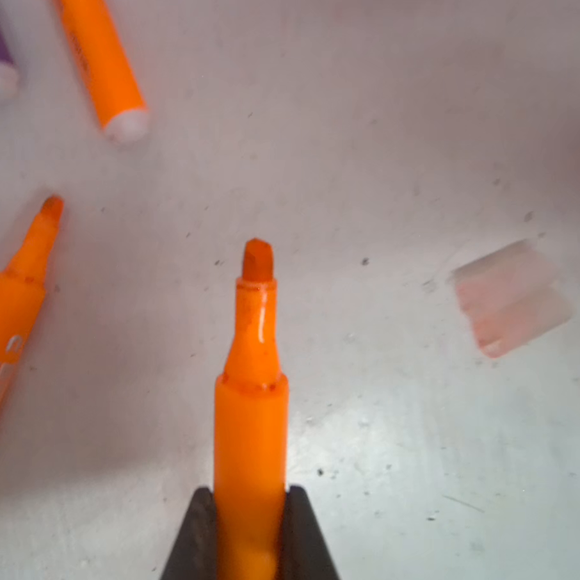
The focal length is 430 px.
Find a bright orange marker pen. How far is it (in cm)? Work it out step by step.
Pixel: (96, 47)
Edge pixels: (62, 22), (105, 5)
Span in pixels = √((105 − 62)² + (22 − 5)²) = 46 px
Actual span ≈ 1.4 cm
Distance from the camera = focal length × actual span ÷ span in pixels = 430 × 1.4 ÷ 46 = 13.1 cm
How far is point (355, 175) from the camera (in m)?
0.163
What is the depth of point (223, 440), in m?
0.082
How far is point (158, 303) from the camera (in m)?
0.147
